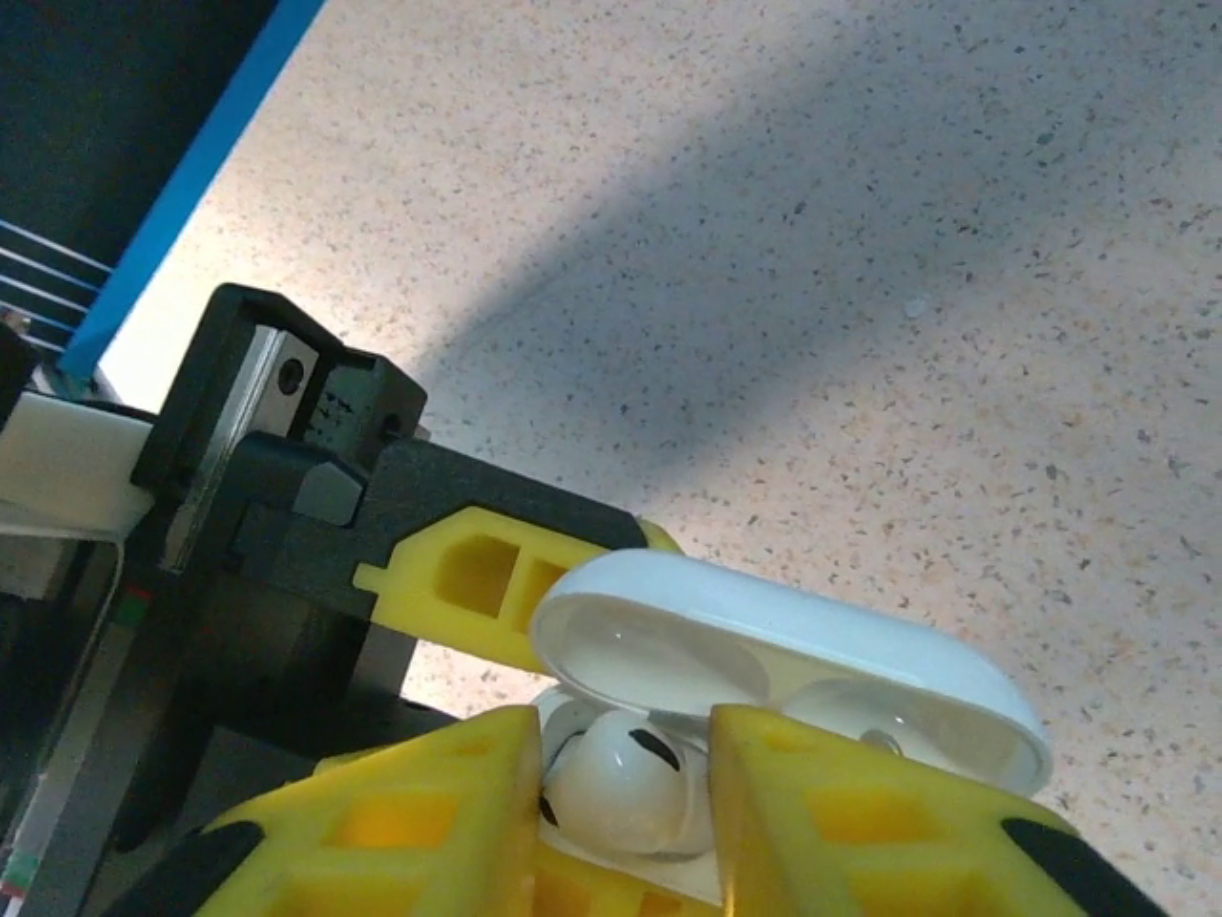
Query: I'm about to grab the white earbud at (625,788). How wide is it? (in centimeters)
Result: 1.9 centimeters
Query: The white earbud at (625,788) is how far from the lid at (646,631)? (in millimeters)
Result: 18 millimeters
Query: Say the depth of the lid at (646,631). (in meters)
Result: 0.090 meters
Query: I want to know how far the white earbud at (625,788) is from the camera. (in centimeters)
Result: 8.4 centimeters
